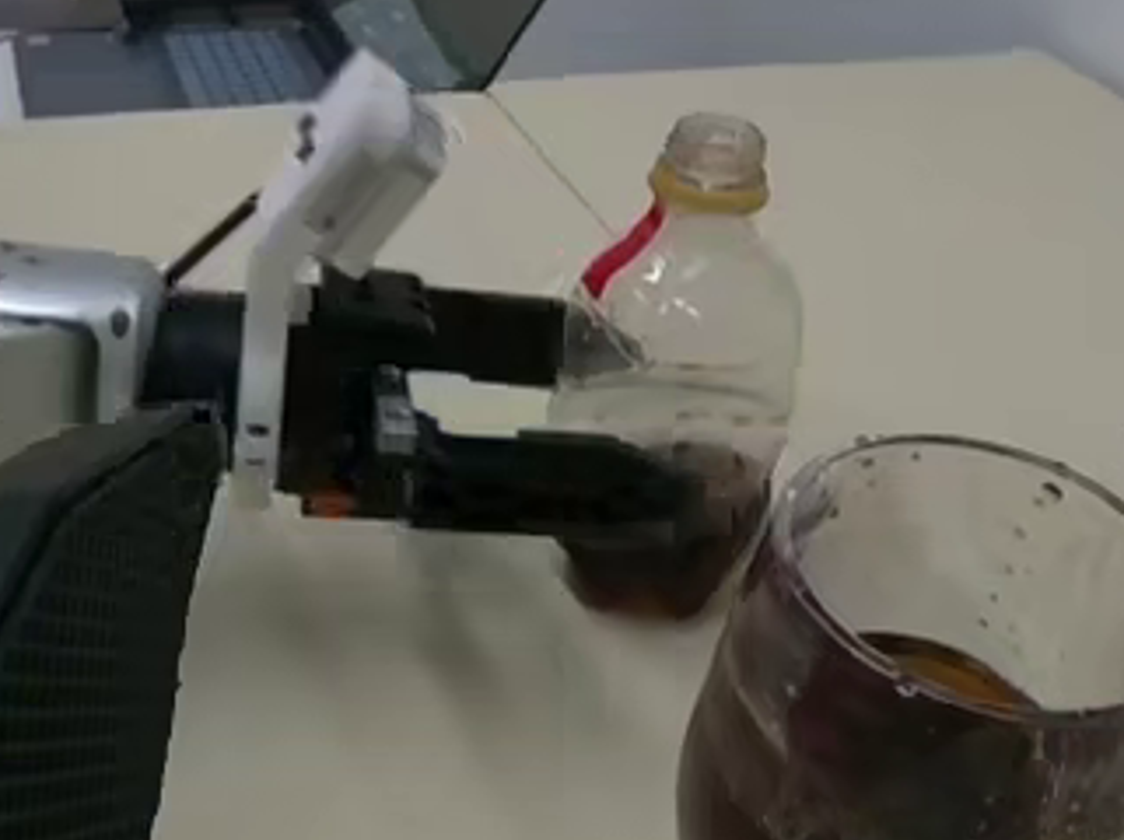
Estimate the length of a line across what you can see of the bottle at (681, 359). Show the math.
Actual size ≈ 14.6 cm
Edges: (631, 613), (730, 115)
Size in pixels = √((730 − 631)² + (613 − 115)²) = 508 px
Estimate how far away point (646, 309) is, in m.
0.366
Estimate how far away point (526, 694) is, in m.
0.380
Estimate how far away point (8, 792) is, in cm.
6.6
